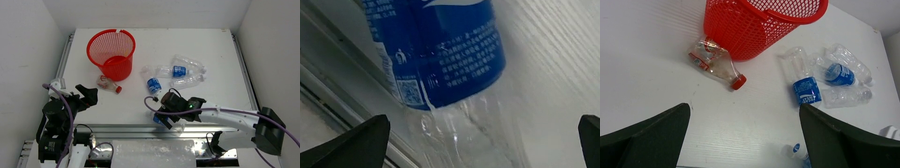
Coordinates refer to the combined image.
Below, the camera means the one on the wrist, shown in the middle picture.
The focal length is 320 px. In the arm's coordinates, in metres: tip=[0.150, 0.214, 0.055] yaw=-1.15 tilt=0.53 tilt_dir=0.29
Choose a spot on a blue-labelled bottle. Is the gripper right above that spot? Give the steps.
Blue-labelled bottle: pixel (438, 38)
Where the gripper would land: (475, 74)
Offset right in the image ≈ -0.018 m
Offset up in the image ≈ 0.041 m
Image right, in the arm's axes = (cos(yaw), sin(yaw)) = (cos(-1.15), sin(-1.15)) = (0.408, -0.913)
Image up, in the arm's axes = (-sin(yaw), cos(yaw)) = (0.913, 0.408)
Move = offset right * image right + offset up * image up = -0.018 * (0.408, -0.913) + 0.041 * (0.913, 0.408) = (0.030, 0.033) m
New position = tip + move = (0.150, 0.214) + (0.030, 0.033) = (0.180, 0.247) m
Distance to move = sqrt(0.030^2 + 0.033^2) = 0.045 m
Lined up (within 0.02 m)? 0.045 >= 0.02, so no
